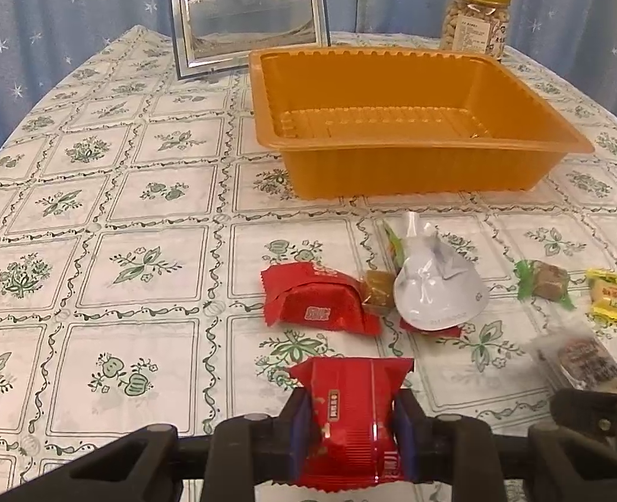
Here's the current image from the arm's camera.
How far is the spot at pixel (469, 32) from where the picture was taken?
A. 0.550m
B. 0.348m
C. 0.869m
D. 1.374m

A

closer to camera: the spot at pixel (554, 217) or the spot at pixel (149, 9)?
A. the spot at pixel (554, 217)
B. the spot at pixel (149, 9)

A

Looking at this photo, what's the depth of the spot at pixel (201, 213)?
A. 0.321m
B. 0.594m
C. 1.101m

A

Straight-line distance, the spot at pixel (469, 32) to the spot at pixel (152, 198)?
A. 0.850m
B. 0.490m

B

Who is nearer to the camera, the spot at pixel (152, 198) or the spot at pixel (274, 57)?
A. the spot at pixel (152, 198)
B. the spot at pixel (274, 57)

A

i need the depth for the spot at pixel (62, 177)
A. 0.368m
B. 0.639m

A

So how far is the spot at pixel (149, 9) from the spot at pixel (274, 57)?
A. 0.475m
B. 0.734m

A

